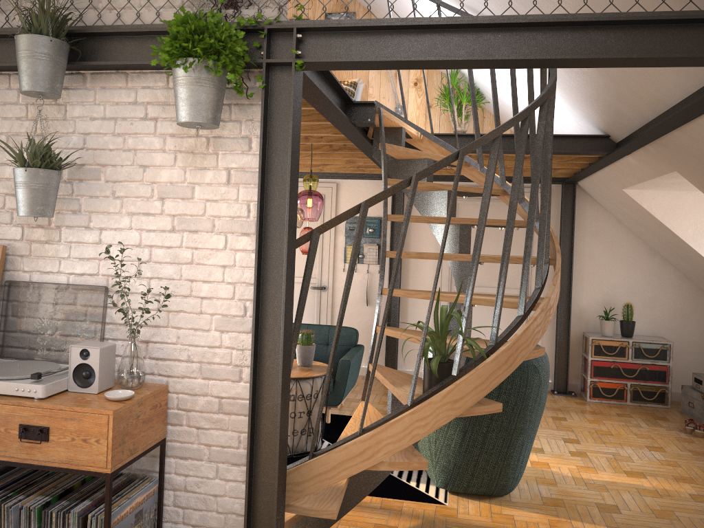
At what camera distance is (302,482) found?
2.70 m

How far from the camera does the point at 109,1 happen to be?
274 centimetres

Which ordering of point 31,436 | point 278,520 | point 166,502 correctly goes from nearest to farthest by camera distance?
1. point 31,436
2. point 278,520
3. point 166,502

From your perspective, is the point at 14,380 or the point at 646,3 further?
the point at 646,3

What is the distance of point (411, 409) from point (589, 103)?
2783 mm

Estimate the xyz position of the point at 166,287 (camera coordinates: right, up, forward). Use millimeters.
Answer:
(-789, -211, 2585)

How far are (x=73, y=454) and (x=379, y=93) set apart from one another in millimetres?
5778

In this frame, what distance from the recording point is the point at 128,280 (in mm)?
2596

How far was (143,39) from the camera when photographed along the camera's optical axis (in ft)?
8.82

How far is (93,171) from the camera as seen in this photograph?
277cm

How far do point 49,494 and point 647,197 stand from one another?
5228 mm

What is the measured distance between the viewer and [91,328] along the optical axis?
2738 mm

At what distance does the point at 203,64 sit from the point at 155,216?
73 cm

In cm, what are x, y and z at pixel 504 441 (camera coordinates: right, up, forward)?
(95, -127, 381)

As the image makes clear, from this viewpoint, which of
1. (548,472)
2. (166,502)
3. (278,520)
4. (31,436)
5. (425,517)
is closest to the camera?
(31,436)

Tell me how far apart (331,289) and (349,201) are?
1.09 meters

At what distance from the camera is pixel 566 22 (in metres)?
2.32

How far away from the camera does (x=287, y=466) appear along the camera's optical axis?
2810mm

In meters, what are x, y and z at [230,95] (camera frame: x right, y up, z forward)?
(-0.53, 0.62, 2.66)

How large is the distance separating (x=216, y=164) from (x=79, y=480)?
147cm

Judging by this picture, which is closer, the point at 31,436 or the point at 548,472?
the point at 31,436

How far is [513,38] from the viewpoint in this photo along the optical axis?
7.88 feet

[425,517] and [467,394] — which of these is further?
[425,517]
